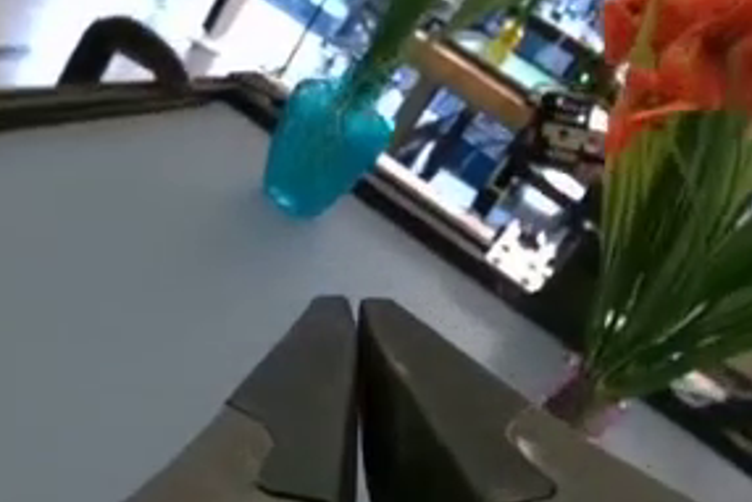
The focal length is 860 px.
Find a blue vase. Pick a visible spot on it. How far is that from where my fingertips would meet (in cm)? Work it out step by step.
Where the fingertips would meet: pixel (356, 341), depth ≈ 11.0 cm
Blue vase: pixel (335, 130), depth ≈ 63.6 cm
Forward = object depth - fingertip depth = 63.6 - 11.0 = 52.6 cm
Right of the fingertips ≈ 3.3 cm
Down from the fingertips ≈ -6.5 cm
Distance = sqrt(forward^2 + right^2 + down^2) = sqrt(52.6^2 + 3.3^2 + (-6.5)^2) = 53.1 cm
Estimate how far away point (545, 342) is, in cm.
71.2
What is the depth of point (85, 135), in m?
0.594
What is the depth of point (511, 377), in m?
0.618
